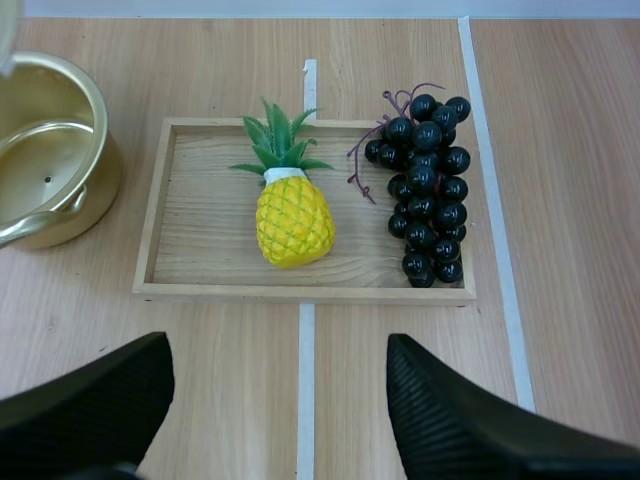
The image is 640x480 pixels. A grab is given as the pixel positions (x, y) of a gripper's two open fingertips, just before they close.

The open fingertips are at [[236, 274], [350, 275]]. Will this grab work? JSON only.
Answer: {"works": false, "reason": "slips"}

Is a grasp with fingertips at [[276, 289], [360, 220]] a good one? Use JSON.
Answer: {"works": false, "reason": "slips"}

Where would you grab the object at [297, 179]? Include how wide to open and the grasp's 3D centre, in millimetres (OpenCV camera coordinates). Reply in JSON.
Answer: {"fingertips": [[236, 203], [343, 189]], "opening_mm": 85, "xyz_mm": [-25, -37, 304]}

